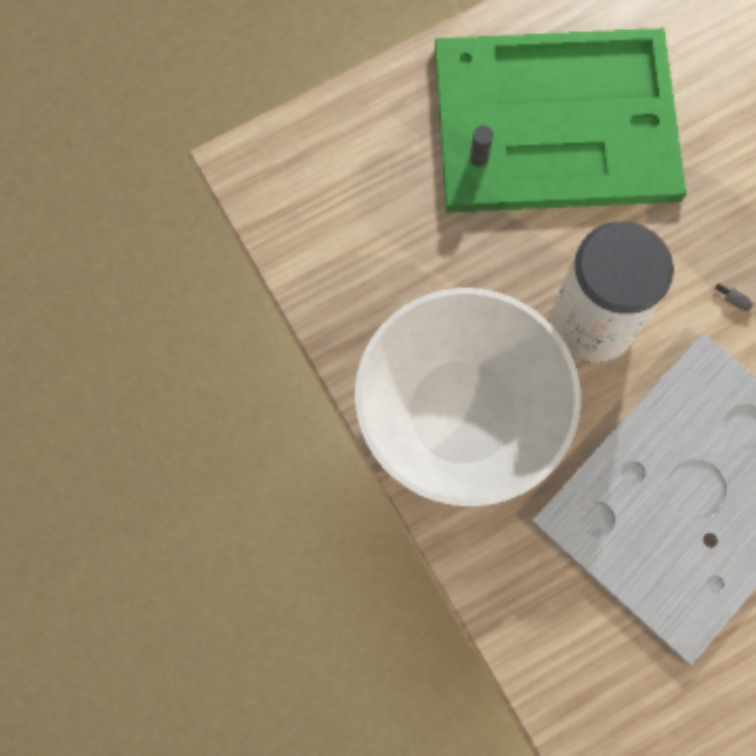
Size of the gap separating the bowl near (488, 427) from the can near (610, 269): 1.2 cm
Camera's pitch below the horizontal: 74 degrees
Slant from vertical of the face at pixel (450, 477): 36 degrees
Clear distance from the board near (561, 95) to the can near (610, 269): 6.4 cm
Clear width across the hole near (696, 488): 4.4 cm
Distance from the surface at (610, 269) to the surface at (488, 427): 15.9 cm
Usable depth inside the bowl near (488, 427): 5.3 cm
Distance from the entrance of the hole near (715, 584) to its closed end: 0.3 cm
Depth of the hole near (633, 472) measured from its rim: 0.5 cm
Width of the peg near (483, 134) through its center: 1.6 cm
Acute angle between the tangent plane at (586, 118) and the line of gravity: 90 degrees
